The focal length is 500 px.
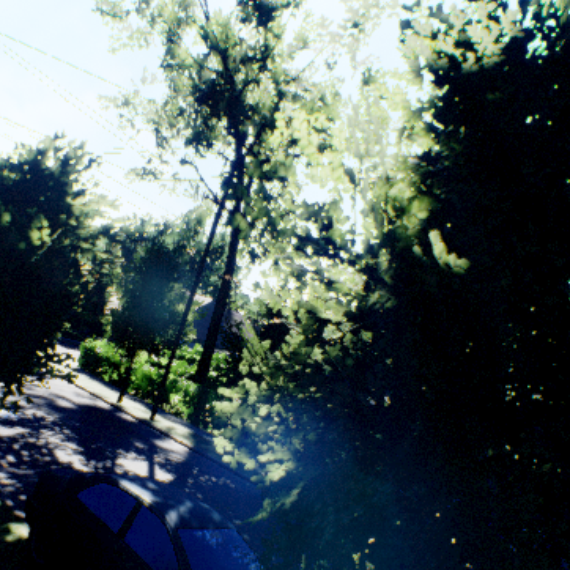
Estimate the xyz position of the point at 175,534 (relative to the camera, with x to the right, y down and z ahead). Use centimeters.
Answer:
(-127, 293, 543)

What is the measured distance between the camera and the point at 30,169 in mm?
8457

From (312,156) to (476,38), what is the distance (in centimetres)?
108

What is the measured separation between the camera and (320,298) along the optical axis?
4042mm

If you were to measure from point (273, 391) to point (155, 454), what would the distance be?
42.5 feet

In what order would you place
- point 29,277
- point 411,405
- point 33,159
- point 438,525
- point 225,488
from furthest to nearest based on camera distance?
point 225,488
point 33,159
point 29,277
point 411,405
point 438,525

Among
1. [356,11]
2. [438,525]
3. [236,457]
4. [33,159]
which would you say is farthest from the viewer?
[356,11]

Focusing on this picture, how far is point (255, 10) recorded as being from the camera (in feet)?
73.1

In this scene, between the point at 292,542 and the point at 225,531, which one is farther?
the point at 225,531

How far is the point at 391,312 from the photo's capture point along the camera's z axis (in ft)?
12.1

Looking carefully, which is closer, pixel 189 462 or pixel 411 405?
pixel 411 405

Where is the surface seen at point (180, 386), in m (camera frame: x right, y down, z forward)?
(-4.88, 4.75, 22.52)

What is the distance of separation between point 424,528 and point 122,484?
4431 millimetres

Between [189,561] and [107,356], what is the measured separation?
22.7 m

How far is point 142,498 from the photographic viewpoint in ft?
19.4

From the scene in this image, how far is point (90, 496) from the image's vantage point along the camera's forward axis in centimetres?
616

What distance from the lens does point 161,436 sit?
1745cm

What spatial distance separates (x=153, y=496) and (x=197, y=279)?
14.5 m

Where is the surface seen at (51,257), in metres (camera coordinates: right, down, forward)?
(-3.97, -0.46, 8.21)

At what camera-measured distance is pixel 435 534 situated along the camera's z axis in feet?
10.1

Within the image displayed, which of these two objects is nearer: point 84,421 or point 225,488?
point 225,488

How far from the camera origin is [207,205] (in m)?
33.0

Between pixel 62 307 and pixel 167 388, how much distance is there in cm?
1573
